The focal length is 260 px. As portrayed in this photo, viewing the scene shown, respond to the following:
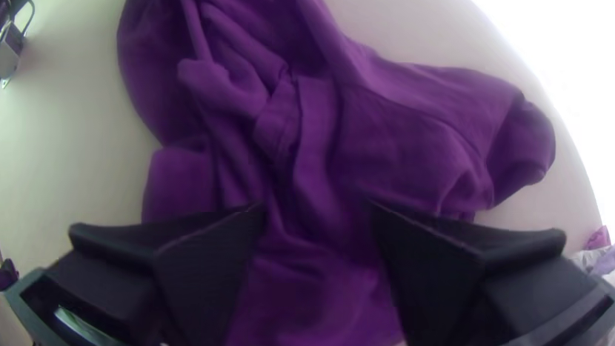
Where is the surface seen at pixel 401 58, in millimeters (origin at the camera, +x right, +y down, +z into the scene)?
(88, -106, 209)

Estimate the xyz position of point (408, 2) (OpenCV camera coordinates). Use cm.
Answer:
(11.8, -19.7, 23.1)

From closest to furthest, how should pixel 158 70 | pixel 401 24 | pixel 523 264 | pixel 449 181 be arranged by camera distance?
1. pixel 523 264
2. pixel 449 181
3. pixel 158 70
4. pixel 401 24

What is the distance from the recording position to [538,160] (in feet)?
0.36

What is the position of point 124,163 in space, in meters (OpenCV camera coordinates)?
(-0.145, -0.003, 0.165)

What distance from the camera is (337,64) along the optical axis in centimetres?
11.1

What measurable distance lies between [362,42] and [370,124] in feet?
0.47

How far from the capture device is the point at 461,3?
0.815 feet

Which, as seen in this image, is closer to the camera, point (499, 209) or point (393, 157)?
point (393, 157)

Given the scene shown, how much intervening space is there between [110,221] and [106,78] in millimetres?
136

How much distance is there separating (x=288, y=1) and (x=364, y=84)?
6.6 centimetres

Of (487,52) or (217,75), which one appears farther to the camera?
(487,52)

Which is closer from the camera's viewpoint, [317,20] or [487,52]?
[317,20]

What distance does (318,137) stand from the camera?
0.355ft

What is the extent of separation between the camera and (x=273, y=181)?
0.11m

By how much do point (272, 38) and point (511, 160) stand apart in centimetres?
15.9

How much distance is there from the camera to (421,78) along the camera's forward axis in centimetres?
12.1

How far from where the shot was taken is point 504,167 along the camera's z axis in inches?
4.83

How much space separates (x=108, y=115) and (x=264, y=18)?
0.541 ft

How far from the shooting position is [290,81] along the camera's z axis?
0.378 feet

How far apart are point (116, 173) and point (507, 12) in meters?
0.57

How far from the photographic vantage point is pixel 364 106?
4.28 inches

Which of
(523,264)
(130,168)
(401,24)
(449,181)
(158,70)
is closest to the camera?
(523,264)
